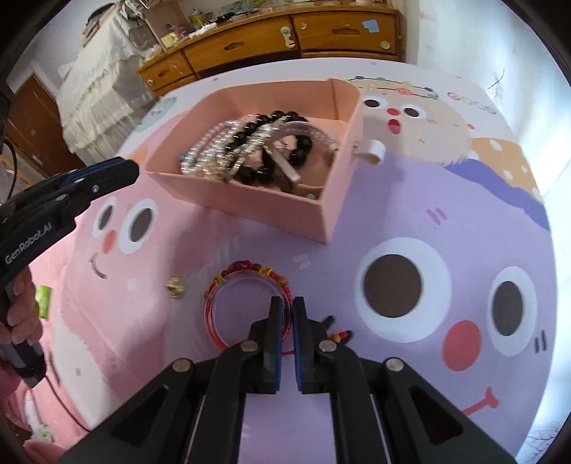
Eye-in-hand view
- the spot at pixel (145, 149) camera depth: 276 mm
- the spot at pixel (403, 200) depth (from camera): 142 mm
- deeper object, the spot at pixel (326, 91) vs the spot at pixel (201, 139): the spot at pixel (201, 139)
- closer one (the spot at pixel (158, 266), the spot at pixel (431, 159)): the spot at pixel (431, 159)
